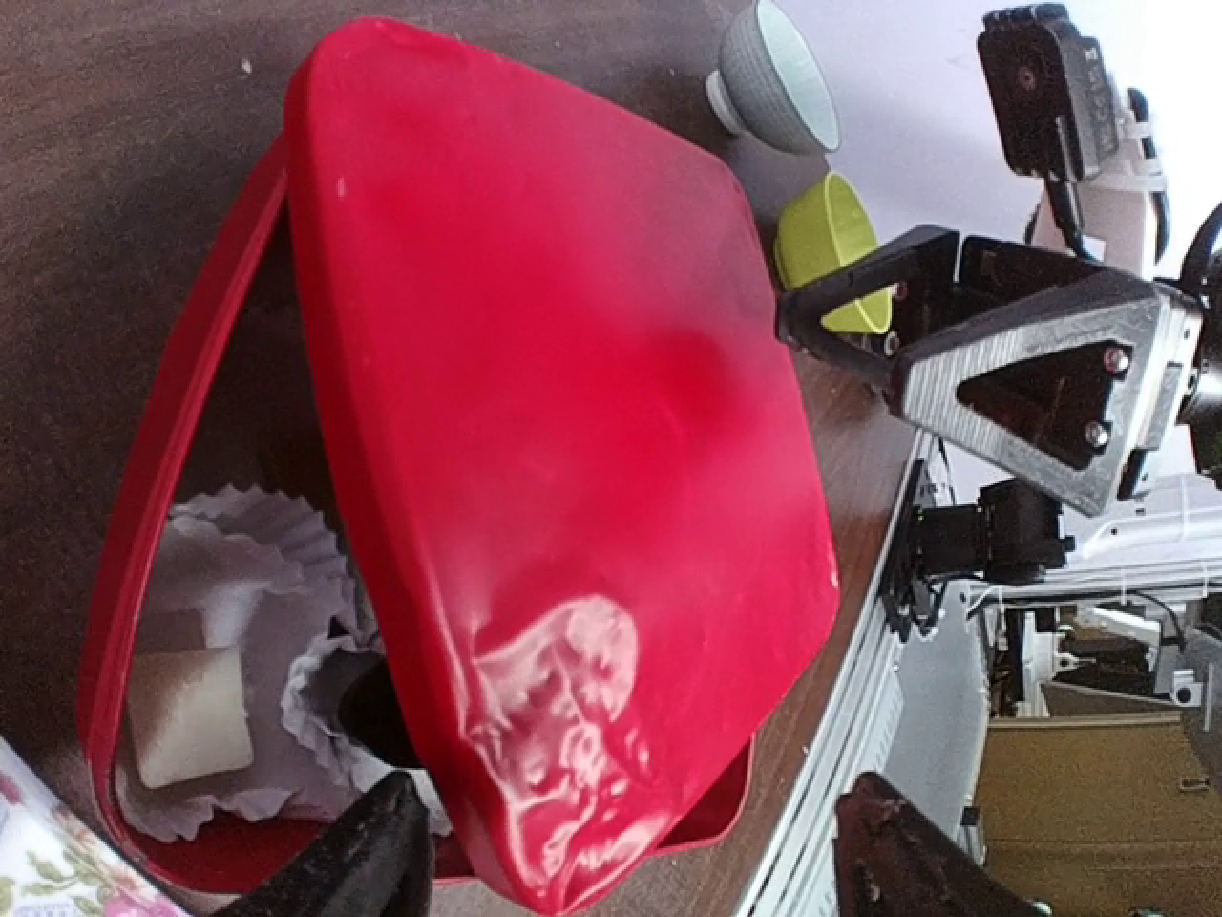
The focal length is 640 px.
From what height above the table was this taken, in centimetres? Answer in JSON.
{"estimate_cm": 16.1}
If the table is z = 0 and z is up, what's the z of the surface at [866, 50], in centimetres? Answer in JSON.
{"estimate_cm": 6.9}
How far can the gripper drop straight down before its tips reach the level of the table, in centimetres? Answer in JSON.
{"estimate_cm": 9.6}
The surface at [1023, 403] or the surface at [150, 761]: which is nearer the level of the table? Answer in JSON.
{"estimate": "surface at [150, 761]"}
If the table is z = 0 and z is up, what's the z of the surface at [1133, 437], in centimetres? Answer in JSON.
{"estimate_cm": 18.0}
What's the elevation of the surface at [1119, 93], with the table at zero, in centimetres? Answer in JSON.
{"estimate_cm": 20.3}
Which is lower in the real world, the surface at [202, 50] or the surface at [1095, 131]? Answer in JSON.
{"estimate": "surface at [202, 50]"}
